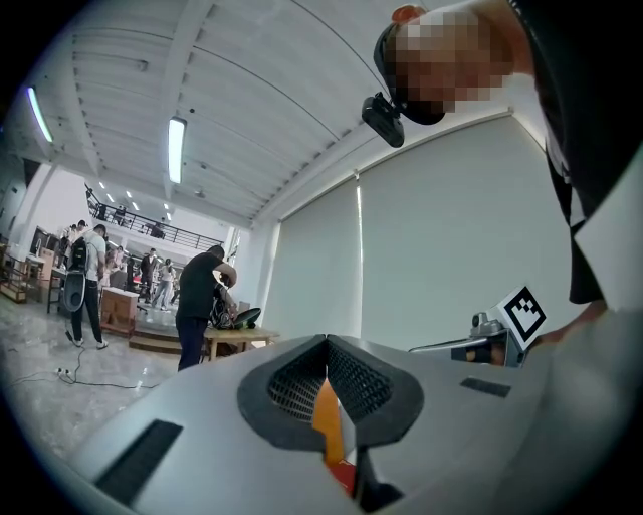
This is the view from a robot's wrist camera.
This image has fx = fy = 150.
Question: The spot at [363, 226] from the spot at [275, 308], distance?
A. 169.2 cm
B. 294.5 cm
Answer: A.

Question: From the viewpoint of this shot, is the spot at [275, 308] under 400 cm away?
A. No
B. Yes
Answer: B.

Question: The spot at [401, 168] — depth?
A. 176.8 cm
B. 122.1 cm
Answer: B.

